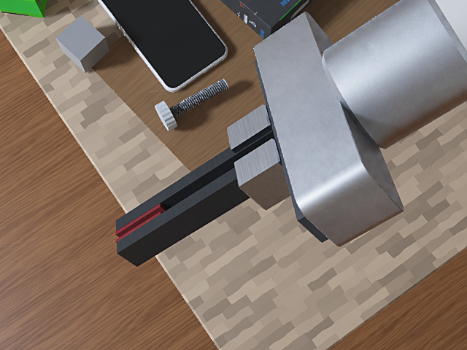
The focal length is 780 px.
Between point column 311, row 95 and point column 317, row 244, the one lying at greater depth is point column 317, row 244.
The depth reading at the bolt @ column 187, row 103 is 30.5 inches.
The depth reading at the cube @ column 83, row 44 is 30.3 inches.
